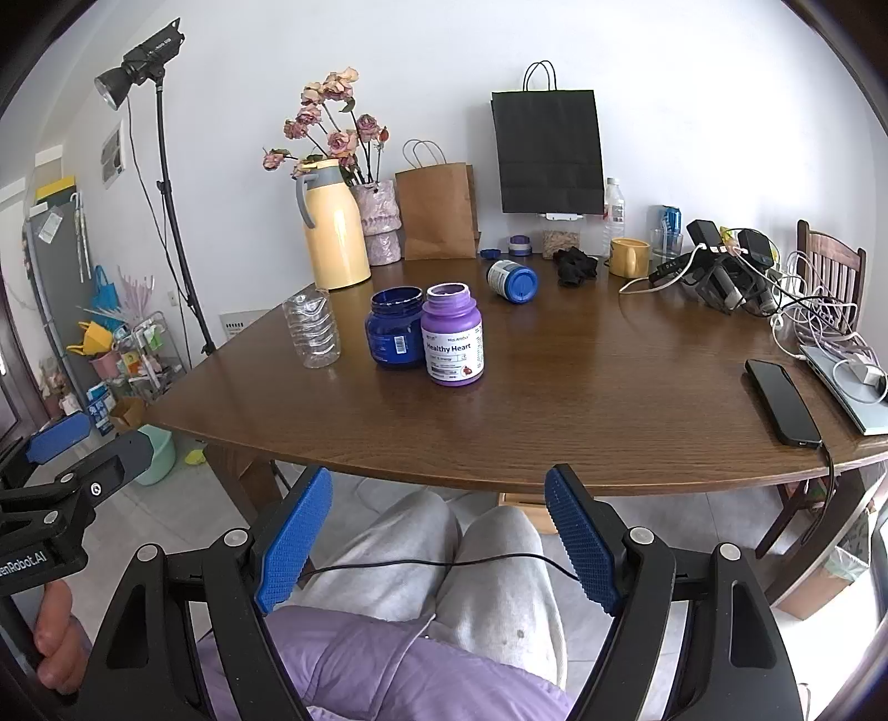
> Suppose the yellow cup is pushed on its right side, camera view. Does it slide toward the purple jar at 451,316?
yes
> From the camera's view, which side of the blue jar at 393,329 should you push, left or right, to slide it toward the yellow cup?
left
